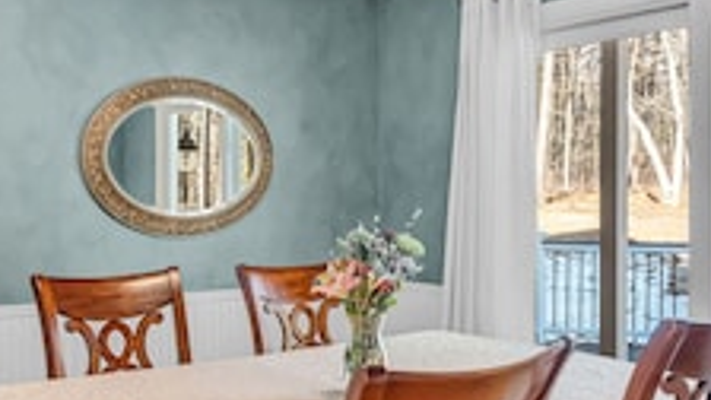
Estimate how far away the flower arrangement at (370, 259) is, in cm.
215.6
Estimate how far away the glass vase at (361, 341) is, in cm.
220.0
